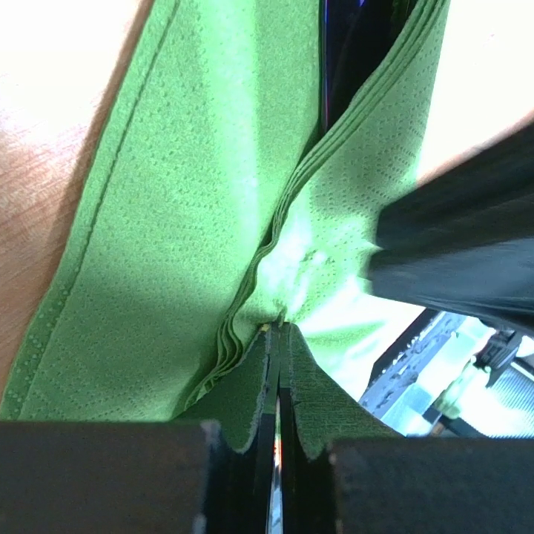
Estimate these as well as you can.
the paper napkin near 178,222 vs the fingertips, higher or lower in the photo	Higher.
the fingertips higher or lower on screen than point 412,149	Lower.
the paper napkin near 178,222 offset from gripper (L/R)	Left by 2 cm.
